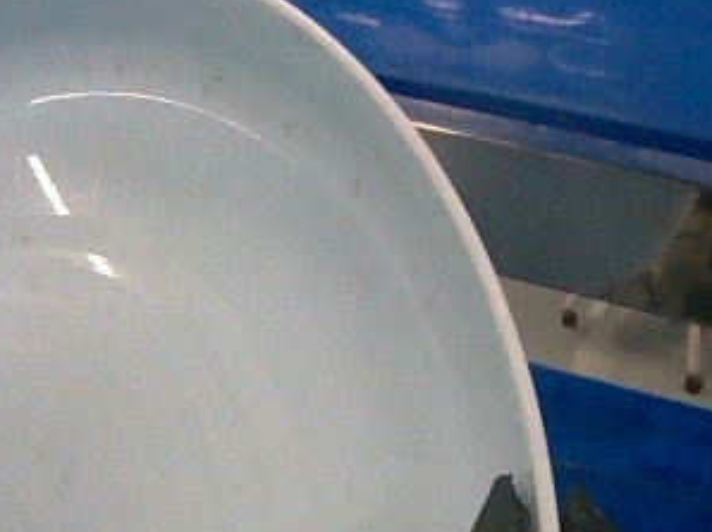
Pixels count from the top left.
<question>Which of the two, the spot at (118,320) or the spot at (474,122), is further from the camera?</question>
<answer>spot at (474,122)</answer>
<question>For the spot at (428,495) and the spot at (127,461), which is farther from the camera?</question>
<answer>spot at (127,461)</answer>
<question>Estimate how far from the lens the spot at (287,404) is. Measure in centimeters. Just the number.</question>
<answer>12.1</answer>
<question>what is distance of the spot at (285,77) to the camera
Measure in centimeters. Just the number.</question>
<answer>12.2</answer>
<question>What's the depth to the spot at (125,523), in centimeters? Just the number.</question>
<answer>12.5</answer>
